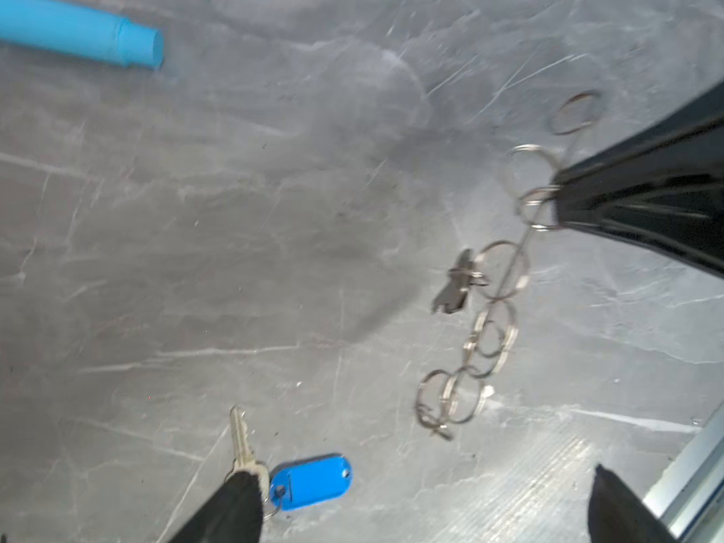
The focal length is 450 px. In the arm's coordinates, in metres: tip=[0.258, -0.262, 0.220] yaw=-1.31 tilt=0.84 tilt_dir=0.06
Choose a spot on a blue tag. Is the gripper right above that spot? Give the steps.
Blue tag: pixel (305, 483)
Going straight down, the gripper lands at: (348, 445)
Gap right in the picture ≈ -0.025 m
Gap up in the picture ≈ -0.019 m
Picture right, in the arm's axes = (cos(yaw), sin(yaw)) = (cos(-1.31), sin(-1.31)) = (0.258, -0.966)
Picture up, in the arm's axes = (-sin(yaw), cos(yaw)) = (0.966, 0.258)
Move = gap right * picture right + gap up * picture up = -0.025 * (0.258, -0.966) + (-0.019) * (0.966, 0.258) = (-0.025, 0.019) m
Target = tip + move = (0.258, -0.262) + (-0.025, 0.019) = (0.233, -0.243) m
Distance to move = sqrt((-0.025)^2 + 0.019^2) = 0.031 m
Lined up (within 0.02 m)? 0.031 >= 0.02, so no
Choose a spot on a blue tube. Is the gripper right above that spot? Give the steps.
Blue tube: pixel (64, 29)
Going straight down, the gripper lands at: (348, 445)
Gap right in the picture ≈ -0.200 m
Gap up in the picture ≈ 0.243 m
Picture right, in the arm's axes = (cos(yaw), sin(yaw)) = (cos(-1.31), sin(-1.31)) = (0.258, -0.966)
Picture up, in the arm's axes = (-sin(yaw), cos(yaw)) = (0.966, 0.258)
Move = gap right * picture right + gap up * picture up = -0.200 * (0.258, -0.966) + 0.243 * (0.966, 0.258) = (0.183, 0.256) m
Target = tip + move = (0.258, -0.262) + (0.183, 0.256) = (0.441, -0.006) m
Distance to move = sqrt(0.183^2 + 0.256^2) = 0.315 m
Lined up (within 0.02 m)? 0.315 >= 0.02, so no
